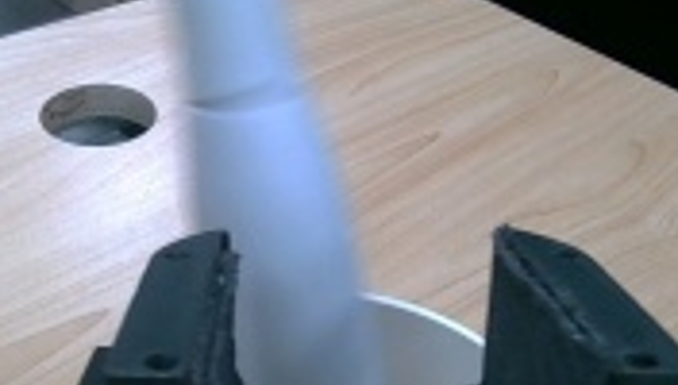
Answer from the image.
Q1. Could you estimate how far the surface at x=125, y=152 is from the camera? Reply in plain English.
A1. Measured from the camera, the surface at x=125, y=152 is 33.9 cm away.

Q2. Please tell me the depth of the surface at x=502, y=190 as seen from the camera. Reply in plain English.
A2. The z-distance from the camera to the surface at x=502, y=190 is 34.9 cm.

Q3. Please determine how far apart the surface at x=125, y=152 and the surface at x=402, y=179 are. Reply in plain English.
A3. The distance separating the surface at x=125, y=152 and the surface at x=402, y=179 is roughly 11.4 cm.

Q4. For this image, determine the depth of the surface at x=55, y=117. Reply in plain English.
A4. Seen from the camera, the surface at x=55, y=117 lies at a depth of 35.1 cm.

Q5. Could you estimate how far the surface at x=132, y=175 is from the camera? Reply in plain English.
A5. From where the picture was taken, the surface at x=132, y=175 is about 32.7 cm away.

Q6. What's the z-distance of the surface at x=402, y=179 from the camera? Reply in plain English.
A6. The distance from the camera to the surface at x=402, y=179 comes out to 34.7 cm.

